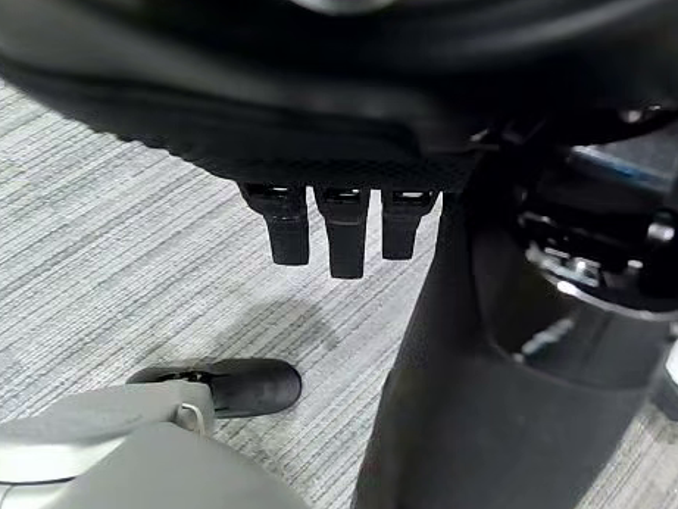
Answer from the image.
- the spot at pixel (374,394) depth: 23.9 inches
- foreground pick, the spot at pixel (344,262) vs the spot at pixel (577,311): the spot at pixel (577,311)
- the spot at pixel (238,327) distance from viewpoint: 23.4 inches
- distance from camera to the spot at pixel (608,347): 2.3 inches
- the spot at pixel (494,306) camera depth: 2.6 inches
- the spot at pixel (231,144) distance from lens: 2.9 inches
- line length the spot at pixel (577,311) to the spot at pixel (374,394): 22.9 inches
